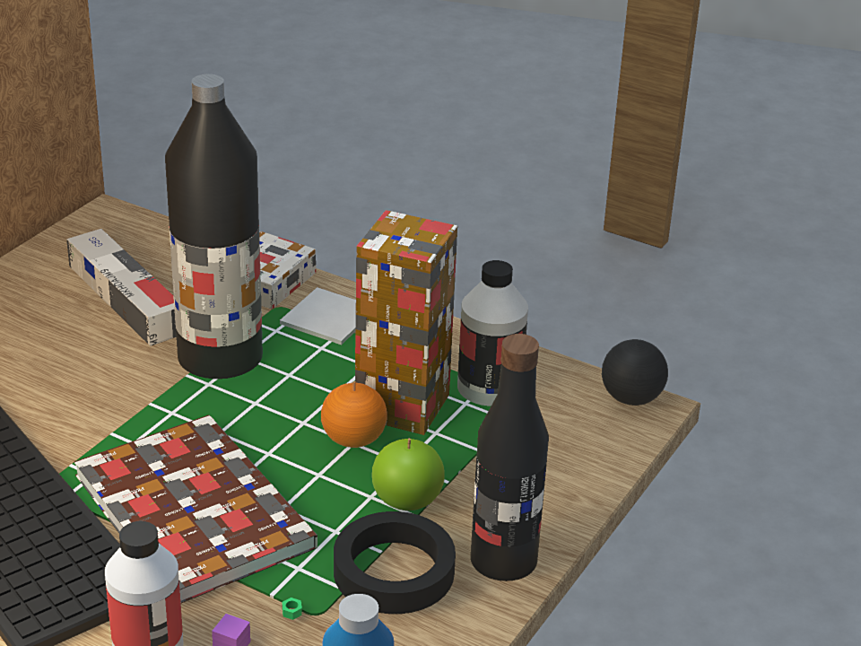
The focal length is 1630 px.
Operator: Determine whether the book near column 198, row 503 is positioned at a distance of less than 0.67 m from the camera. True or false?
Robot: false
Operator: Does the gap between the lens and point column 370, row 528 exceed 0.62 m? True or false?
Robot: true
Operator: How far back from the lens is the box near column 124, row 285? A rough figure will do.
Robot: The box near column 124, row 285 sits about 1.7 m away.
Operator: depth check: point column 399, row 598 vs point column 451, row 423, which is farther
Robot: My answer is point column 451, row 423.
Operator: Can you tell if point column 740, row 87 is closer to the camera than point column 456, row 349? True or false?
Robot: false
